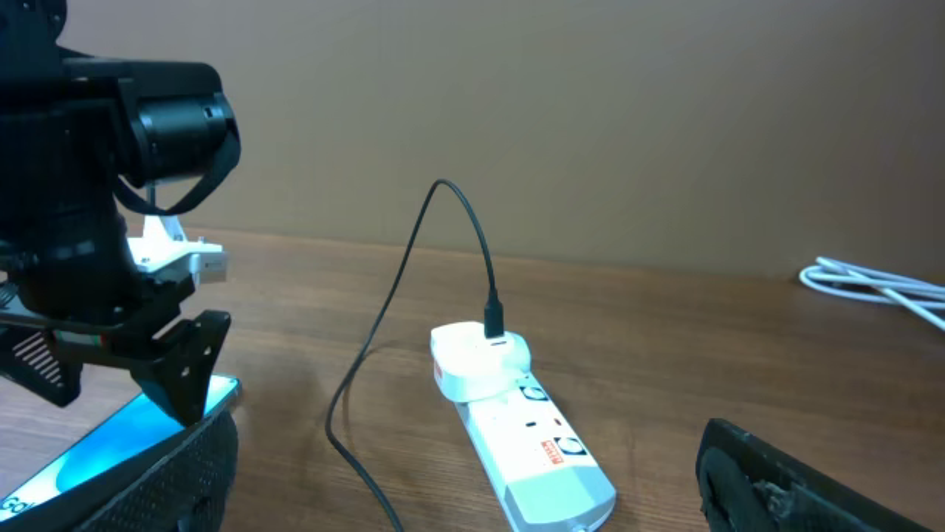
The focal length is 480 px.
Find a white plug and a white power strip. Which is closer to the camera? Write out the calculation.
White plug: at (480, 362), depth ≈ 33.9 cm
White power strip: at (555, 492), depth ≈ 27.8 cm
Depths: 27.8 < 33.9
Answer: white power strip
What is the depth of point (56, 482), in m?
0.297
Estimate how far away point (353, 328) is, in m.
0.474
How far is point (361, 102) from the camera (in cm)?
60.0
